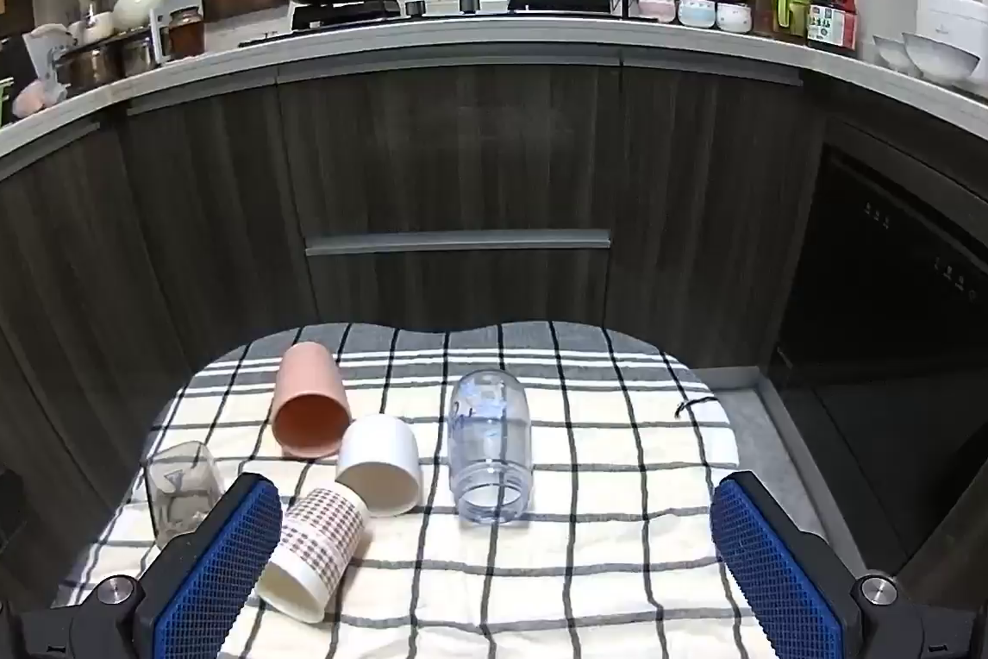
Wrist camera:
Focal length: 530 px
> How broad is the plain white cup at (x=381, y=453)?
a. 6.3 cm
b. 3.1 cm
a
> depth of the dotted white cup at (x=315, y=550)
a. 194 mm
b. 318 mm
b
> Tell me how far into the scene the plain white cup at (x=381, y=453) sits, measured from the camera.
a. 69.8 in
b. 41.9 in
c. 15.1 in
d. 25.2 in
c
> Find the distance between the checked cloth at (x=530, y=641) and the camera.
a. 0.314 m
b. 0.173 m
a
